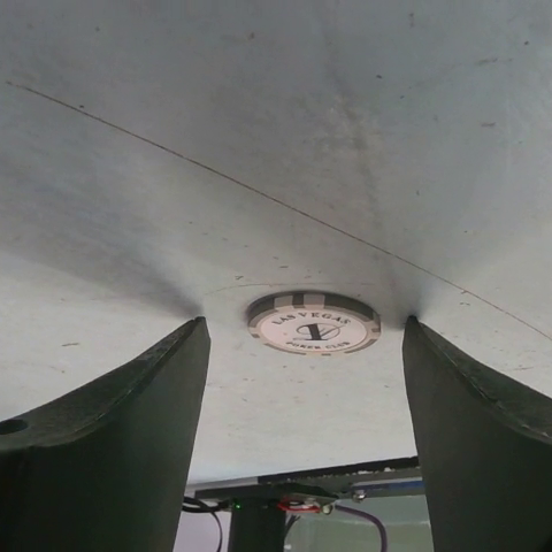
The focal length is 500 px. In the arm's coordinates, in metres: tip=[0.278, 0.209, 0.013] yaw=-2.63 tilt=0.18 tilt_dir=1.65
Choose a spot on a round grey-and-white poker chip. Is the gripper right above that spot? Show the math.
Round grey-and-white poker chip: at (307, 322)
Spot straight below the gripper: (304, 332)
Gap right in the picture: about 0.001 m
Gap up in the picture: about 0.006 m
Picture right, in the arm's axes = (cos(yaw), sin(yaw)) = (cos(-2.63), sin(-2.63)) = (-0.872, -0.490)
Picture up, in the arm's axes = (-sin(yaw), cos(yaw)) = (0.490, -0.872)
Move = gap right * picture right + gap up * picture up = 0.001 * (-0.872, -0.490) + 0.006 * (0.490, -0.872) = (0.002, -0.006) m
New position = tip + move = (0.278, 0.209) + (0.002, -0.006) = (0.280, 0.203) m
Distance to move = sqrt(0.002^2 + (-0.006)^2) = 0.006 m
Lined up (within 0.02 m)? 0.006 < 0.02, so yes
